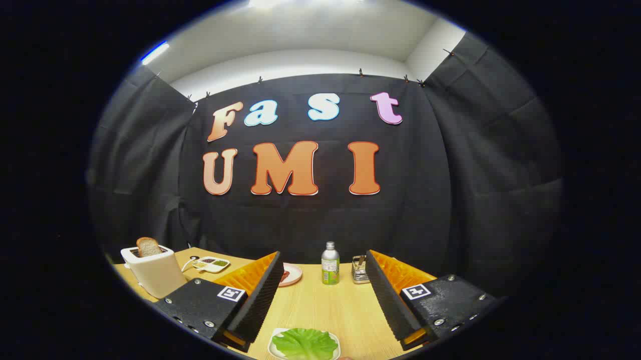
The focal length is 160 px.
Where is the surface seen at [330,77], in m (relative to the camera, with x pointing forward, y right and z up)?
(0.872, 0.043, 0.853)

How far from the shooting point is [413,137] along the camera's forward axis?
0.79 meters

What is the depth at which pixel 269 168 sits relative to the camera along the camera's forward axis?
2.728ft

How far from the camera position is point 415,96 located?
0.79 m

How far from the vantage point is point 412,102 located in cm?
80.0

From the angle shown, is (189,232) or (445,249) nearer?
(445,249)

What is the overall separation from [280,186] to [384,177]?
534mm

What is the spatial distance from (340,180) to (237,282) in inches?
29.40

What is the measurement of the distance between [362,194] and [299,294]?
58.8 centimetres

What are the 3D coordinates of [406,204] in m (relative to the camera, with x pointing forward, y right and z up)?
(0.770, 0.426, -0.103)

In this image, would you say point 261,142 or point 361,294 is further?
point 261,142

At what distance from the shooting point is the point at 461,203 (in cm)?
62.1

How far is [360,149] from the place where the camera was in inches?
31.90

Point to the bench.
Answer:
[325,310]

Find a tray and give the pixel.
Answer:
(272, 346)

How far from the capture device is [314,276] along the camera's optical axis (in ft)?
1.88

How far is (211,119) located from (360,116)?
1.07 metres

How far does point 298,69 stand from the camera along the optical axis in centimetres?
91.7

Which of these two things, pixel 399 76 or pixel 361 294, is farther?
pixel 399 76
